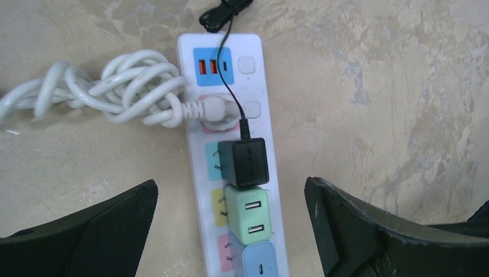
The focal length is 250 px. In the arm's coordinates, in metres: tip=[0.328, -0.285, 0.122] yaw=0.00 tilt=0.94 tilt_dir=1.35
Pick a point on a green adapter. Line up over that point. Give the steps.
Green adapter: at (247, 201)
Going straight down, the gripper lands at: (214, 173)
Offset right in the image ≈ 0.017 m
Offset up in the image ≈ -0.018 m
Image right, in the arm's axes = (cos(yaw), sin(yaw)) = (cos(0.00), sin(0.00)) = (1.000, 0.000)
Image up, in the arm's axes = (-sin(yaw), cos(yaw)) = (0.000, 1.000)
Move = offset right × image right + offset up × image up = 0.017 × (1.000, 0.000) + (-0.018) × (0.000, 1.000) = (0.017, -0.018) m
Goal = tip + move = (0.328, -0.285) + (0.017, -0.018) = (0.345, -0.303) m
Length of the move = √(0.017² + (-0.018)²) = 0.025 m
Lined up before moving (within 0.02 m)? 0.025 ≥ 0.02, so no
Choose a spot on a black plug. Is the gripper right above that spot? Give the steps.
Black plug: at (243, 152)
Going straight down, the gripper lands at: (214, 173)
Offset right in the image ≈ 0.014 m
Offset up in the image ≈ 0.018 m
Image right, in the arm's axes = (cos(yaw), sin(yaw)) = (cos(0.00), sin(0.00)) = (1.000, 0.000)
Image up, in the arm's axes = (-sin(yaw), cos(yaw)) = (0.000, 1.000)
Move = offset right × image right + offset up × image up = 0.014 × (1.000, 0.000) + 0.018 × (0.000, 1.000) = (0.014, 0.018) m
Goal = tip + move = (0.328, -0.285) + (0.014, 0.018) = (0.342, -0.267) m
Length of the move = √(0.014² + 0.018²) = 0.023 m
Lined up (within 0.02 m)? 0.023 ≥ 0.02, so no
